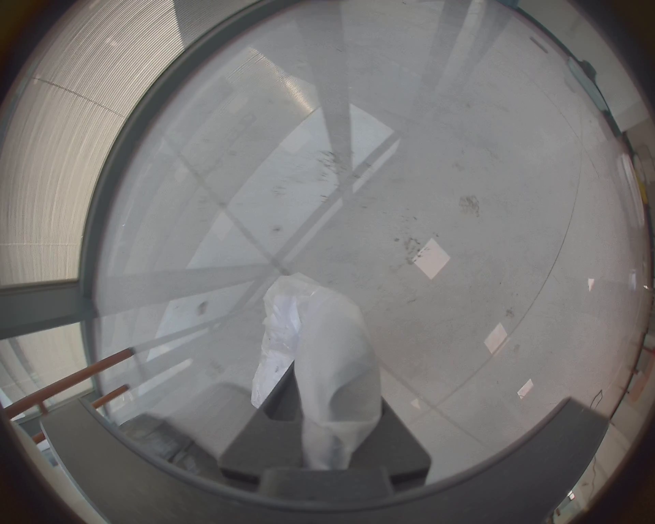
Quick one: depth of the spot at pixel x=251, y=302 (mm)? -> 245
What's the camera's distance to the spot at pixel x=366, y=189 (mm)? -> 218
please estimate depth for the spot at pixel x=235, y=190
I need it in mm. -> 241
